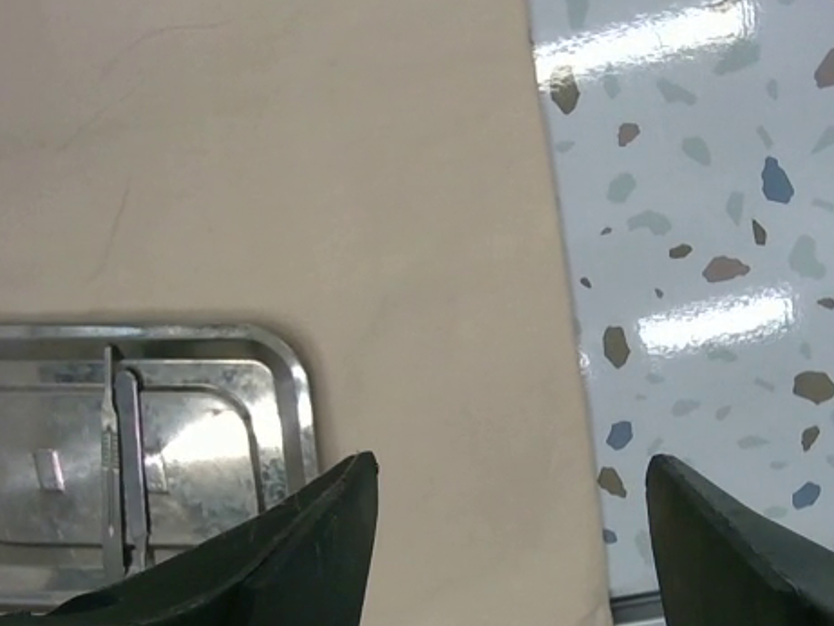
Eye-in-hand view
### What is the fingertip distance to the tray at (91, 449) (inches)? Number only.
12.5

